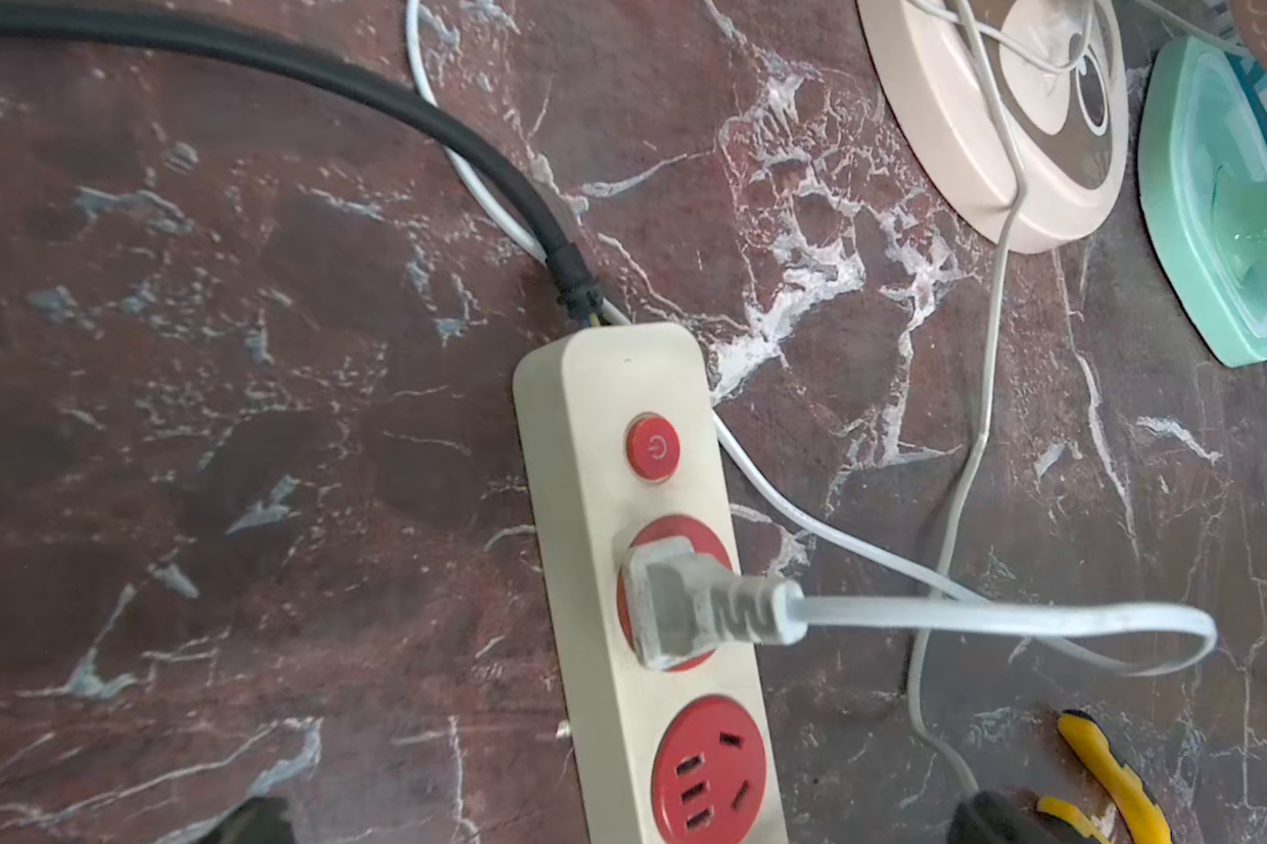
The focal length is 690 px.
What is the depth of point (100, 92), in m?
0.145
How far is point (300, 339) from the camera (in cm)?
16.2
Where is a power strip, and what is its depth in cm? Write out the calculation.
Location: (612, 395)
Edges: (567, 702), (757, 669)
Size in the image = sqrt((757 - 567)**2 + (702 - 669)**2) = 193 px
Physical size ~ 5.3 cm
Depth = focal length * physical size / size in the image = 690 * 5.3 / 193 = 18.9 cm
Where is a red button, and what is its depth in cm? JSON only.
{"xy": [653, 438], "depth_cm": 17.9}
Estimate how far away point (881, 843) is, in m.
0.249
